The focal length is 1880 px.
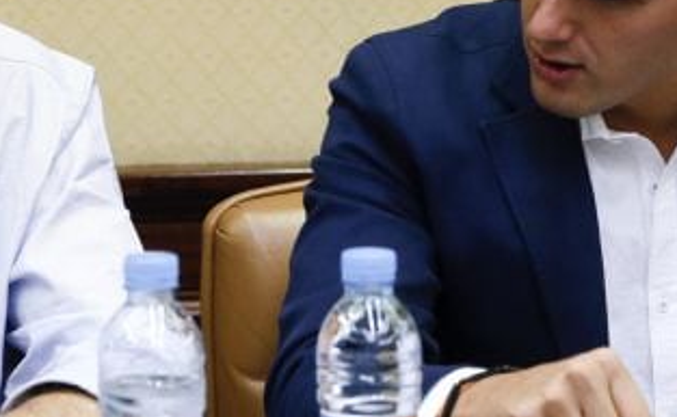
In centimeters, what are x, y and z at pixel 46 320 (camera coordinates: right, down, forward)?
(-29, 11, 187)

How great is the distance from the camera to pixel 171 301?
4.77ft

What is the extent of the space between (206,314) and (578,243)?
0.43 meters

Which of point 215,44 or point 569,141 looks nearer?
point 569,141

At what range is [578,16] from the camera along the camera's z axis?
188 cm

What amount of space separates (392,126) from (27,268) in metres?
0.41

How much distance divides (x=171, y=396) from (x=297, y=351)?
0.38 metres

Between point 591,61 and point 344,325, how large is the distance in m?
0.50

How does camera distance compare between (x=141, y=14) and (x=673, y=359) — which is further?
(x=141, y=14)

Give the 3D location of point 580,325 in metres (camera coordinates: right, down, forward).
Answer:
(0.25, 0.12, 1.95)

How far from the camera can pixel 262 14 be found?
310 centimetres

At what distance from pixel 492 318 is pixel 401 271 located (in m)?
0.14

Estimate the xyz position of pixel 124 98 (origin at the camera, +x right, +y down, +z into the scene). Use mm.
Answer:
(-353, -182, 3084)

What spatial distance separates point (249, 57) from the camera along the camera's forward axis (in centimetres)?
311

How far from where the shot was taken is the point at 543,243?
6.34 ft

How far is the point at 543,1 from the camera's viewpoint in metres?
1.88

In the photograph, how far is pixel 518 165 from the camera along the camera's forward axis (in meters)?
1.95

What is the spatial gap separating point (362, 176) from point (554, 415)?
0.54m

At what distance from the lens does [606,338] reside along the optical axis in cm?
197

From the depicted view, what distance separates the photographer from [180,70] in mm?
3093
